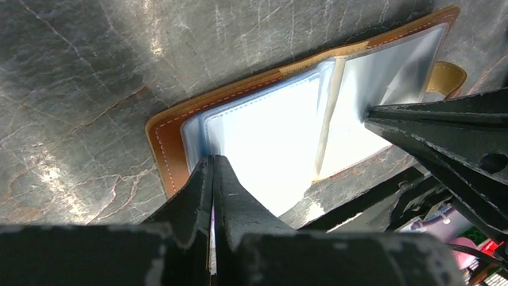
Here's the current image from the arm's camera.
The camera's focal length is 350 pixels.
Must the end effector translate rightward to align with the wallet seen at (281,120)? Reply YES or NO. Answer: YES.
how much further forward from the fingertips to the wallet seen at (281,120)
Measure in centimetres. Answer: Approx. 2.0 centimetres.
